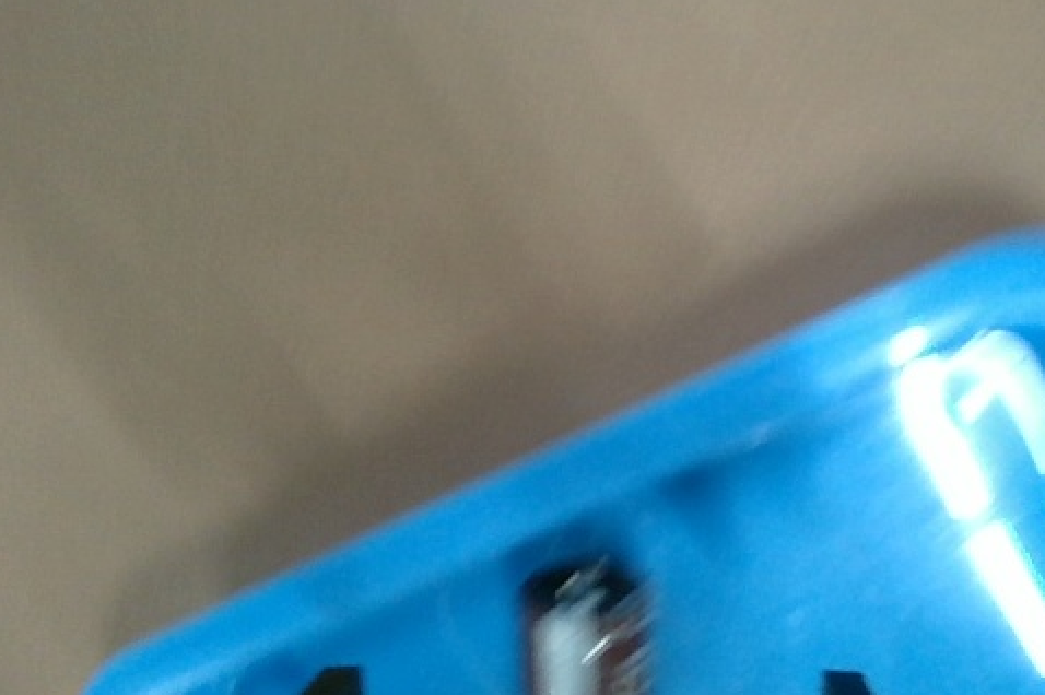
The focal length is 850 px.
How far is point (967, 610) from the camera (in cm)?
19.8
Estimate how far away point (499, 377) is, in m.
0.20
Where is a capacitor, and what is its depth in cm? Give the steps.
Location: (591, 682)
Edge pixels: (523, 680), (650, 680)
Size in the image = 650 − 523 = 127 px
Actual size ≈ 3.0 cm
Distance from the camera = focal length × actual size ÷ size in the image = 850 × 3.0 ÷ 127 = 20.1 cm
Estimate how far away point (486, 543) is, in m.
0.17
